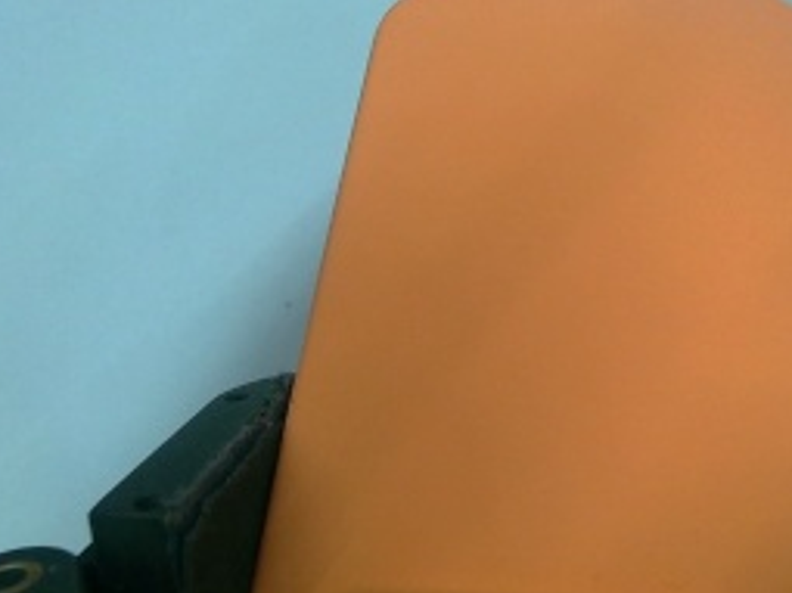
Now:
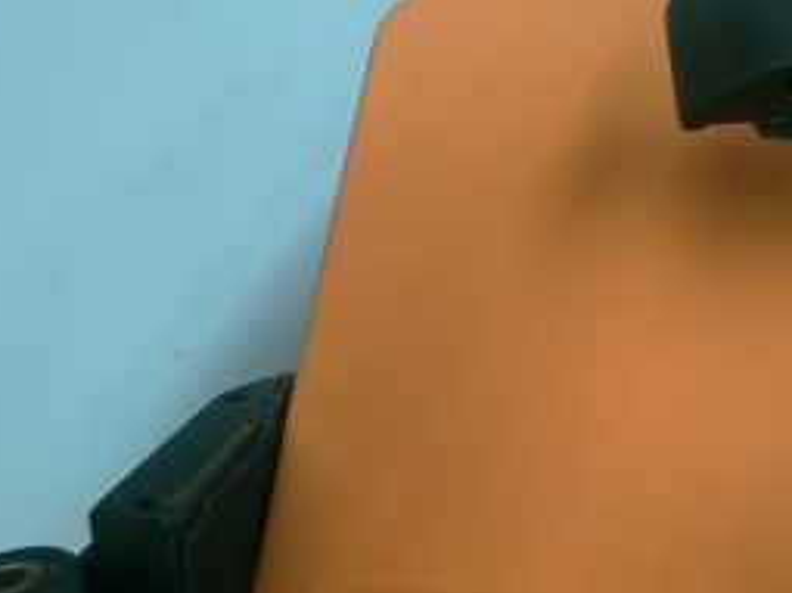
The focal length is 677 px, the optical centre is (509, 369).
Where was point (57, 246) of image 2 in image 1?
[181, 198]
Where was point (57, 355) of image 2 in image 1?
[174, 304]
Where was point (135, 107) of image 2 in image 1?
[262, 69]
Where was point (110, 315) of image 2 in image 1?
[227, 269]
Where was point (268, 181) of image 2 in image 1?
hidden
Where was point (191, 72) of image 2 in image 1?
[318, 41]
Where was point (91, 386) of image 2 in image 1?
[205, 337]
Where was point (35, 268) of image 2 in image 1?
[159, 218]
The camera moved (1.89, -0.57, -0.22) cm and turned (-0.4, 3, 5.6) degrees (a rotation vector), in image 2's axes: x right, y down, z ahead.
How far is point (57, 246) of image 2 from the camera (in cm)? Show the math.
In image 1: (181, 198)
Lens distortion: small
Without the rotation = (181, 198) rotated by (0.4, -3, -5.6) degrees = (119, 224)
Parallax in x = 119 − 57 = 62 px
Pixels from centre = 119 − 509 = -390 px
Depth = (focal length × move right − pixels from centre × move ahead) ÷ parallax = (677 × 1.89 − (-390) × (-0.22)) ÷ 62 = (1279.53 − 85.8) ÷ 62 = 1193.73 ÷ 62 = 19.3 cm
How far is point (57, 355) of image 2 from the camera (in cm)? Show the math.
In image 1: (174, 304)
Lens distortion: small
Without the rotation = (174, 304) rotated by (0.4, -3, -5.6) degrees = (123, 333)
Parallax in x = 123 − 57 = 66 px
Pixels from centre = 123 − 509 = -386 px
Depth = (focal length × move right − pixels from centre × move ahead) ÷ parallax = (677 × 1.89 − (-386) × (-0.22)) ÷ 66 = (1279.53 − 84.92) ÷ 66 = 1194.61 ÷ 66 = 18.1 cm
